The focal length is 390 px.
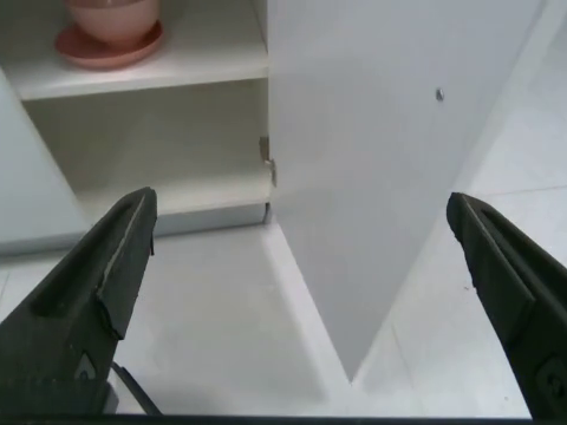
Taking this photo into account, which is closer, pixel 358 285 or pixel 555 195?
pixel 358 285

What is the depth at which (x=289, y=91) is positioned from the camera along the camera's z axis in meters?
0.547

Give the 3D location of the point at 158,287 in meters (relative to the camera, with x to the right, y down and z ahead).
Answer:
(-0.259, 0.157, 0.807)

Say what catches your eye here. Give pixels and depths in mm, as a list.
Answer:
- open cabinet door (396, 141): 335 mm

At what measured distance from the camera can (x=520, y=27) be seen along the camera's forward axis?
200 millimetres

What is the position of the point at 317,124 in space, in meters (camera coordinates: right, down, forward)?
(0.042, -0.109, 0.485)

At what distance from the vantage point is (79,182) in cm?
81.0

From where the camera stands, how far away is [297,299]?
0.793m

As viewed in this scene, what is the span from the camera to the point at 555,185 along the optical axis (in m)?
1.012

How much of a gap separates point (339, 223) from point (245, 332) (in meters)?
0.357

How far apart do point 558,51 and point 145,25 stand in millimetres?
1528

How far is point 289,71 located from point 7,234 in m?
0.623

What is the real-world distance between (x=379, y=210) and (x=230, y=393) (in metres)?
0.460

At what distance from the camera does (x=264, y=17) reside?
0.596m

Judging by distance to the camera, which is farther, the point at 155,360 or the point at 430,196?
the point at 155,360

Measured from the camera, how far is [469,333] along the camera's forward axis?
0.750 meters

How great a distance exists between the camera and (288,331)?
74.7 cm

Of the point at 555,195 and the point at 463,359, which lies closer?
the point at 463,359
